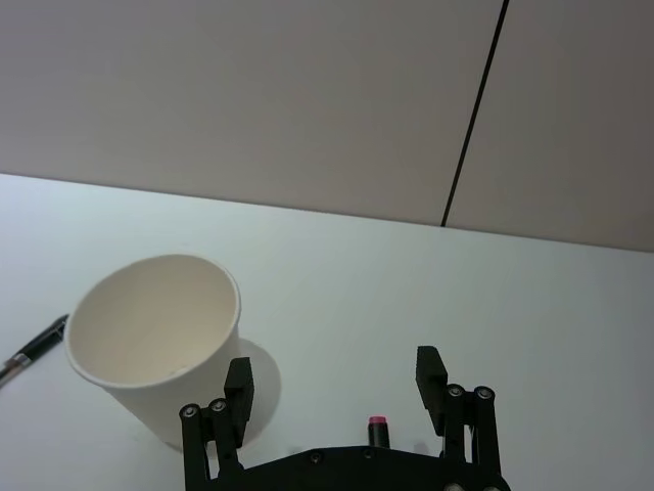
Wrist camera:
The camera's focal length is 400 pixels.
Depth of the point at <614, 378> from the viewer?
(A) 710 mm (B) 330 mm (C) 1531 mm (D) 153 mm
=> B
Quick one: depth of the point at <612, 267>?
(A) 412 mm (B) 293 mm
=> A
The point at <272, 134> and the point at <105, 280>: which of them is farther from the lens?
(A) the point at <105, 280> (B) the point at <272, 134>
=> B
Estimate depth: the point at <517, 466>.
(A) 2337 mm (B) 569 mm (C) 1153 mm (D) 281 mm
=> D
Order the point at <140, 39> and the point at <174, 370> by distance to the camera: which is closest?
(A) the point at <140, 39> (B) the point at <174, 370>
=> B
How far are the point at <140, 39> and the point at <272, 134> from each other?
(A) 62 mm (B) 94 mm (C) 145 mm (D) 40 mm
=> C
